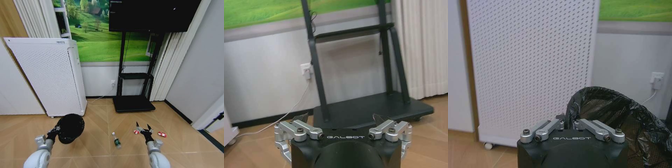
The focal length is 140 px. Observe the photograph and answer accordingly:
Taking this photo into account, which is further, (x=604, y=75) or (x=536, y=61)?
(x=604, y=75)

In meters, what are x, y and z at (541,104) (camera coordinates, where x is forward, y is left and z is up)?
(0.632, 0.088, -0.088)

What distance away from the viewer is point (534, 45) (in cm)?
57.4

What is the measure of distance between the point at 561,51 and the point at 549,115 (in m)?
0.292

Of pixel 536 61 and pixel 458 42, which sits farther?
pixel 458 42

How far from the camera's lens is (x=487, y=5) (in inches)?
22.13

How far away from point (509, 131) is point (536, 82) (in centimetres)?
30.6

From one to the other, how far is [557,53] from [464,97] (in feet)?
1.808

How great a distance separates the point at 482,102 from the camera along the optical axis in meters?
0.681

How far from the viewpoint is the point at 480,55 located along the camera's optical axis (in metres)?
0.620

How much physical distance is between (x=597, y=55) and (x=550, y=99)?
0.613 meters

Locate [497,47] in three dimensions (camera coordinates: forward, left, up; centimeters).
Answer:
(59.9, 27.5, 16.9)

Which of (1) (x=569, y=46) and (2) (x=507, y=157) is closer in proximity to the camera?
(1) (x=569, y=46)

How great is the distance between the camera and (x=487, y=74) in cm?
63.9

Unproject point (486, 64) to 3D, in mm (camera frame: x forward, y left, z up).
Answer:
(627, 343, 97)

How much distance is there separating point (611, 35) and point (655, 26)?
0.291m

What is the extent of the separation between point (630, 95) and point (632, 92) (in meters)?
0.028

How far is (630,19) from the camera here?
3.130 feet

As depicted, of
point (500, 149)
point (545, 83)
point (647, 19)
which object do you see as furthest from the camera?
point (647, 19)

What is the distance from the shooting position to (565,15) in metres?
0.528

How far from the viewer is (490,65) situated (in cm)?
62.6

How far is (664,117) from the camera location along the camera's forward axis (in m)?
1.075

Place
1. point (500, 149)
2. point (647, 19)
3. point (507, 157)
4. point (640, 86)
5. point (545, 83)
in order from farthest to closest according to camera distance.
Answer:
1. point (640, 86)
2. point (647, 19)
3. point (500, 149)
4. point (507, 157)
5. point (545, 83)
